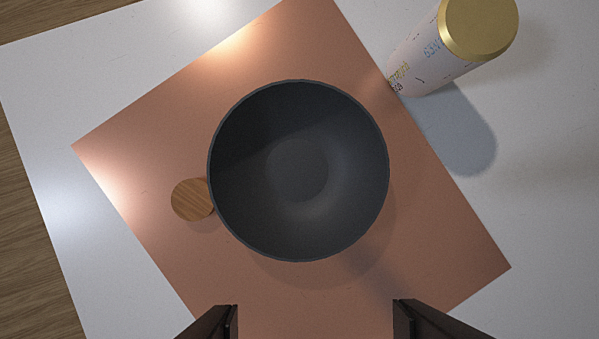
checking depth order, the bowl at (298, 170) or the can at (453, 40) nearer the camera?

The can is closer to the camera.

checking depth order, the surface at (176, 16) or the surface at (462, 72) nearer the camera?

The surface at (462, 72) is closer to the camera.

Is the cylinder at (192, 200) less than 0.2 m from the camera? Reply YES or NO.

NO

